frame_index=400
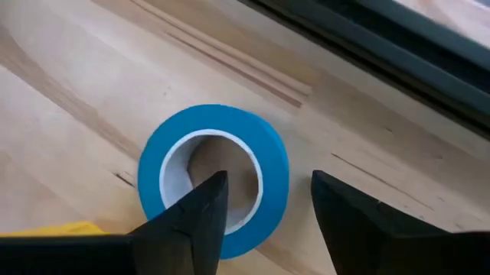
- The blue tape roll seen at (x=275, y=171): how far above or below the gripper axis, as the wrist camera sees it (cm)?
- Up 1.0 cm.
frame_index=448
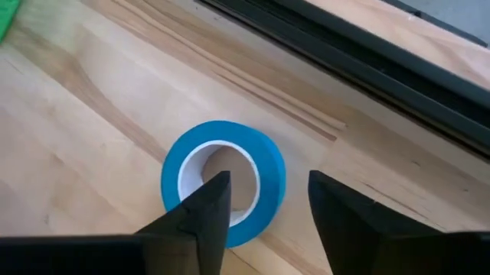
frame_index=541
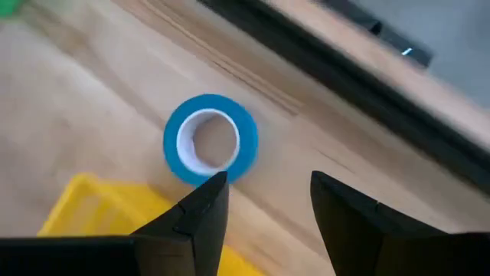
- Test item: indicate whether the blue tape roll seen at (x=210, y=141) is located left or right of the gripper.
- Left.
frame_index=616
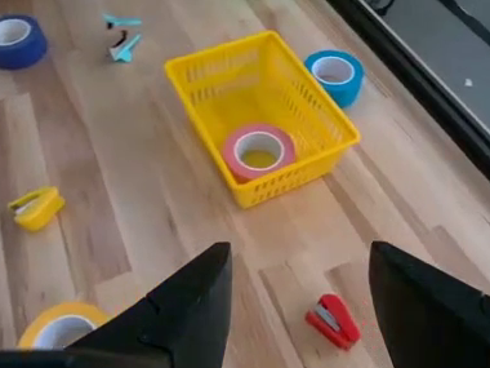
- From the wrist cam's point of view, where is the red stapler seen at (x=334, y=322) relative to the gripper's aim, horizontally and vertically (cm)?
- Right 3.8 cm, down 13.7 cm.
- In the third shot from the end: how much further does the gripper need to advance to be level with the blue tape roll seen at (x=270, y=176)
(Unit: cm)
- 0.8 cm.
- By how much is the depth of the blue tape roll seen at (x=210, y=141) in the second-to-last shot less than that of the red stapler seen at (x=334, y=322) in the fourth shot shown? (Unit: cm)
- 11.4 cm.
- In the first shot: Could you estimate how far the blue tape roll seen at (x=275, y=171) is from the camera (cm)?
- 9.6 cm.
